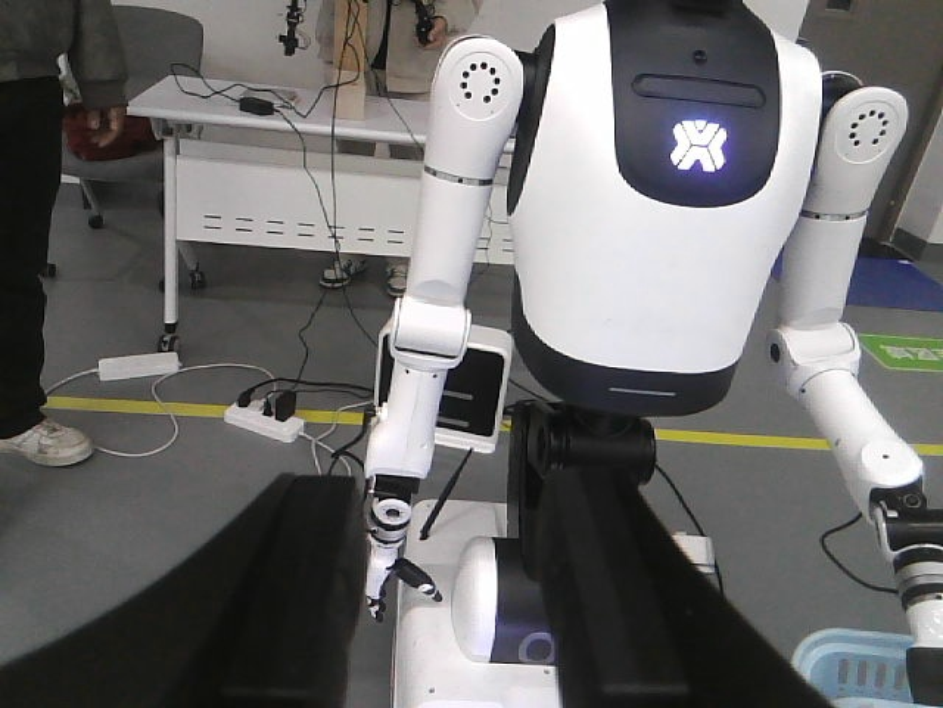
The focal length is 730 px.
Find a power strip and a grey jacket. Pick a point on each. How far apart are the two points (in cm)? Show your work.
Power strip: at (243, 416), depth ~ 201.3 cm
Grey jacket: at (40, 30), depth ~ 138.4 cm
Offset in the image plane ~ 83.5 cm
Depth offset = 201.3 - 138.4 = 62.9 cm
Total distance = sqrt(offset in the image plane**2 + depth offset**2) = sqrt(83.5**2 + 62.9**2) = 104.5 cm
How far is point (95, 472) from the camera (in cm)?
179.5
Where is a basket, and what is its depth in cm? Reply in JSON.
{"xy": [856, 667], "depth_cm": 64.9}
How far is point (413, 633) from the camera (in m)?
1.121
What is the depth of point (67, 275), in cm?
276.4
